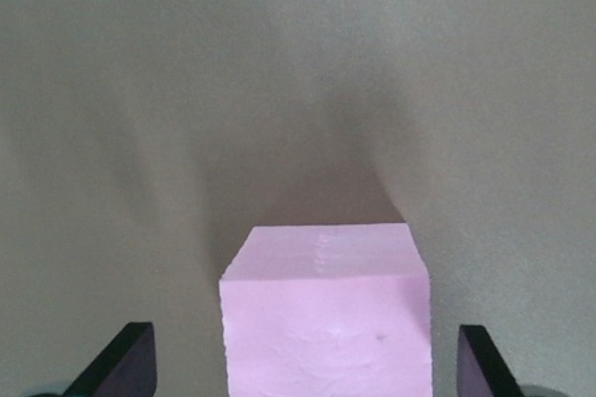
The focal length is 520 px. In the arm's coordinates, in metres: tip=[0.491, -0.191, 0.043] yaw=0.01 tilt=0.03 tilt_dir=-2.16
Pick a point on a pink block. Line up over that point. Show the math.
Pink block: pixel (327, 340)
Spot straight below the gripper: (306, 354)
Offset right in the image ≈ 0.007 m
Offset up in the image ≈ 0.010 m
Image right, in the arm's axes = (cos(yaw), sin(yaw)) = (cos(0.01), sin(0.01)) = (1.000, 0.010)
Image up, in the arm's axes = (-sin(yaw), cos(yaw)) = (-0.010, 1.000)
Move = offset right × image right + offset up × image up = 0.007 × (1.000, 0.010) + 0.010 × (-0.010, 1.000) = (0.007, 0.010) m
Goal = tip + move = (0.491, -0.191) + (0.007, 0.010) = (0.498, -0.181) m
Length of the move = √(0.007² + 0.010²) = 0.012 m
Lined up before moving (within 0.02 m)? 0.012 < 0.02, so yes
